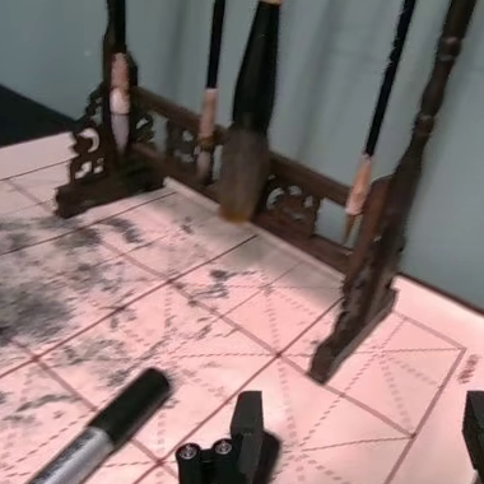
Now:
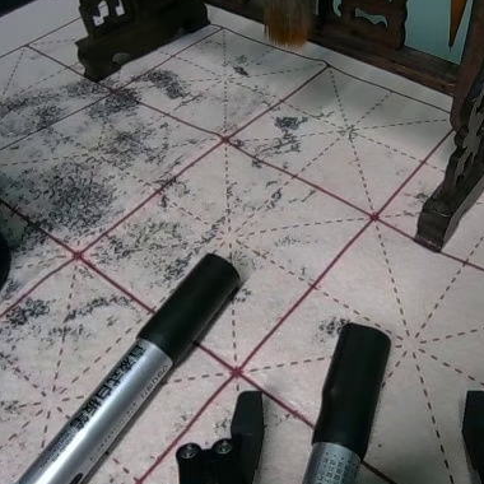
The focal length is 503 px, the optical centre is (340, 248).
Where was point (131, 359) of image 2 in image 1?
[81, 441]
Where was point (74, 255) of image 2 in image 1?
[32, 358]
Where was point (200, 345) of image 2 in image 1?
[132, 439]
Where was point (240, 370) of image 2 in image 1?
[162, 460]
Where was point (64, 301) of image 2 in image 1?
[18, 394]
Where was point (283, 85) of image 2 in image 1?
[219, 245]
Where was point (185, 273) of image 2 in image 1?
[126, 381]
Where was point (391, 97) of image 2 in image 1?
[300, 266]
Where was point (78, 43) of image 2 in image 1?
[58, 188]
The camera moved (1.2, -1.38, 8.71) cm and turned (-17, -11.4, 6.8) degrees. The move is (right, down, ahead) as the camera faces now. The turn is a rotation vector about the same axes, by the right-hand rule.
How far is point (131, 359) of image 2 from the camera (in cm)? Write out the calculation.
Match in image 1: (81, 441)
Lens distortion: small
Corrected for the turn = (81, 441) rotated by (17, 11.4, -6.8) degrees = (223, 295)
Parallax in x = 223 - 131 = 92 px
Pixels from centre = 223 - 340 = -117 px
Depth = (focal length * move right - pixels from centre * move ahead) / parallax = (503 * 1.2 - (-117) * 8.71) / 92 = (603.6 - (-1019.07)) / 92 = 1622.67 / 92 = 17.6 cm
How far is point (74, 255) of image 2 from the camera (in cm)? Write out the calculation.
Match in image 1: (32, 358)
Lens distortion: small
Corrected for the turn = (32, 358) rotated by (17, 11.4, -6.8) degrees = (167, 230)
Parallax in x = 167 - 74 = 93 px
Pixels from centre = 167 - 340 = -173 px
Depth = (focal length * move right - pixels from centre * move ahead) / parallax = (503 * 1.2 - (-173) * 8.71) / 93 = (603.6 - (-1506.83)) / 93 = 2110.43 / 93 = 22.7 cm
